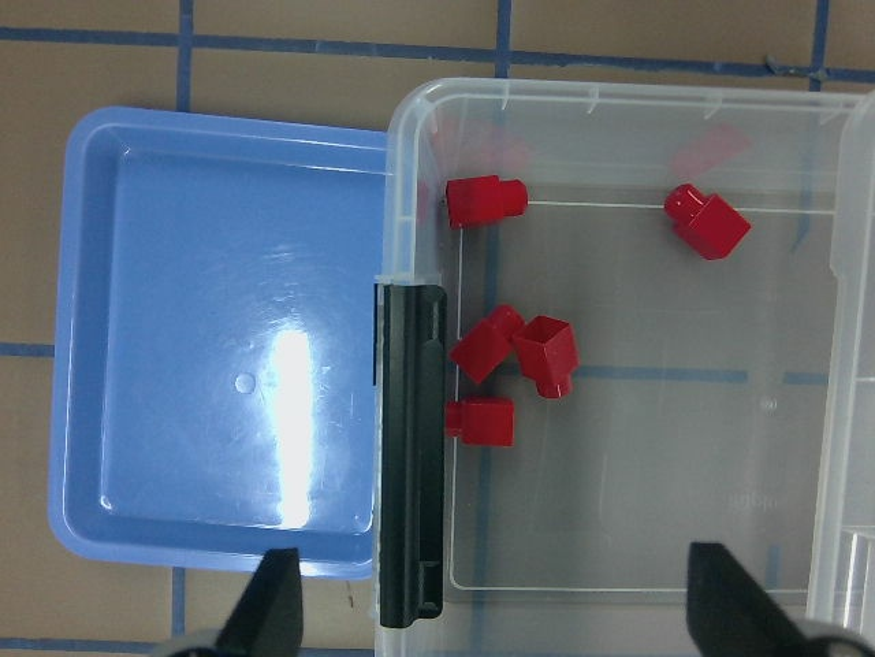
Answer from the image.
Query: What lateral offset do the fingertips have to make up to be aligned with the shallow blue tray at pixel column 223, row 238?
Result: 18.1 cm left
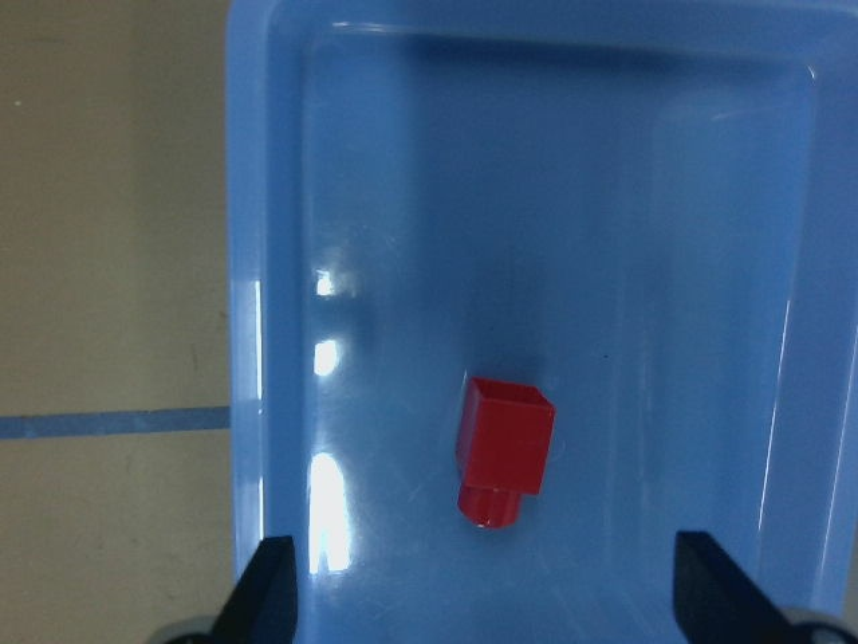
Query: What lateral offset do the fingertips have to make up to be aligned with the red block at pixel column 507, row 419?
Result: 1.6 cm right
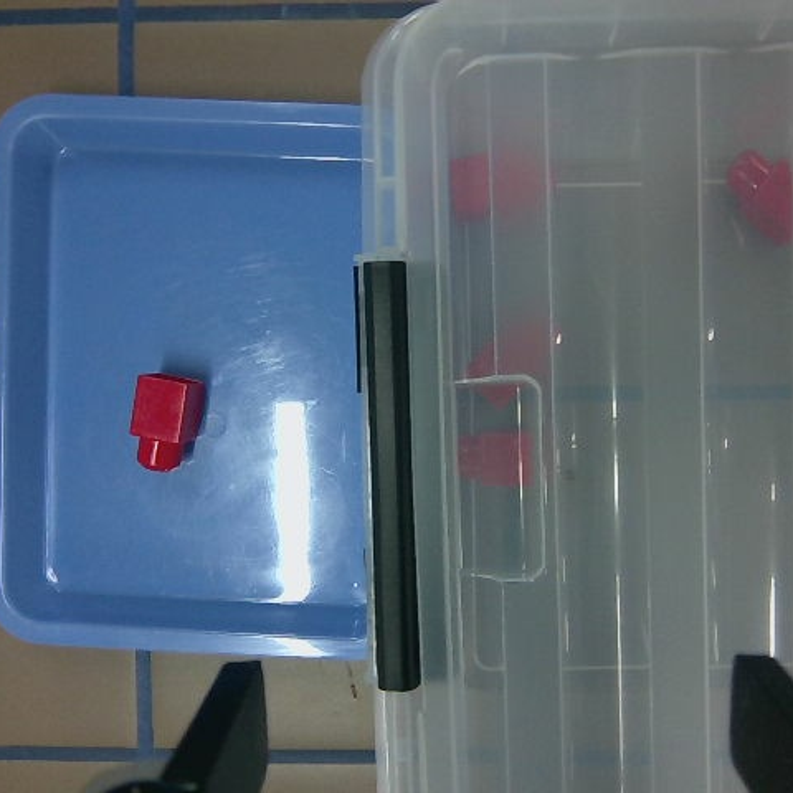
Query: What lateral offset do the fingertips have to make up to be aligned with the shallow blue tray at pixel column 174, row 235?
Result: 17.8 cm left
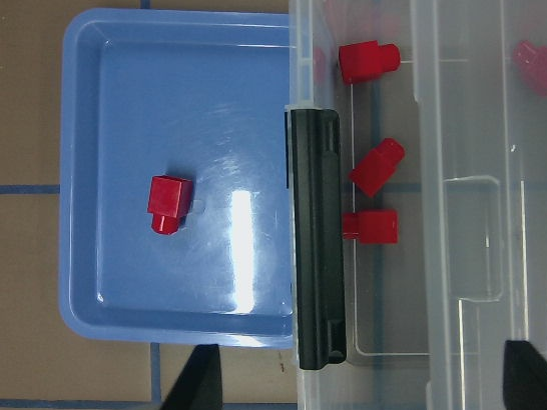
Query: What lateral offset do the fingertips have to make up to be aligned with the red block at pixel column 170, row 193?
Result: 16.6 cm left
